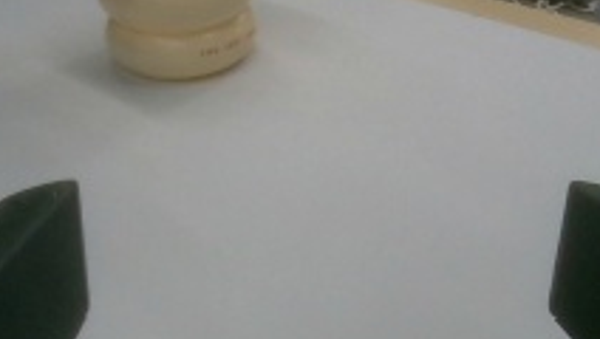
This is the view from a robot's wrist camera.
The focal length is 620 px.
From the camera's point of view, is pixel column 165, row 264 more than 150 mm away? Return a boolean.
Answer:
true
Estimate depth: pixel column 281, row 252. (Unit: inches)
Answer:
about 10.9 in
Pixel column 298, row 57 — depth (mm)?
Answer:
about 425 mm
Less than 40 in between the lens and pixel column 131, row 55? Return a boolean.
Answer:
true
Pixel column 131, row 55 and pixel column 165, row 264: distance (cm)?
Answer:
about 17.6 cm
